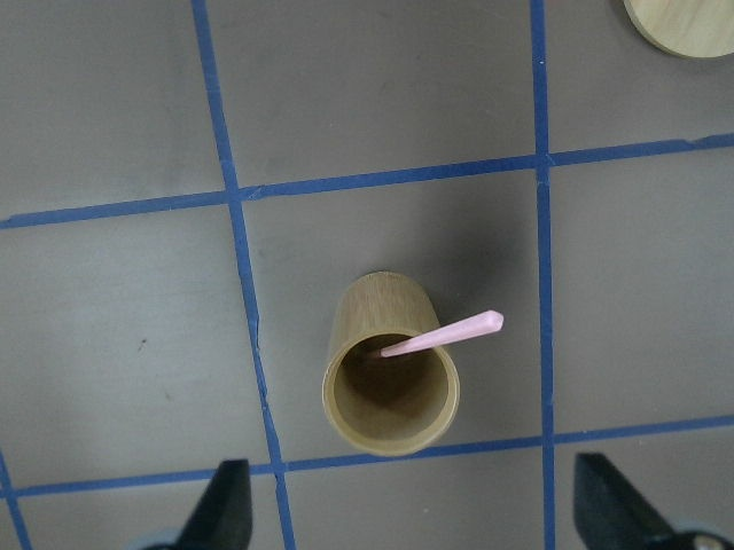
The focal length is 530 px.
- Along the gripper's forward direction, how far do the fingertips have left to the cylinder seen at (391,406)?
- Approx. 20.8 centimetres.
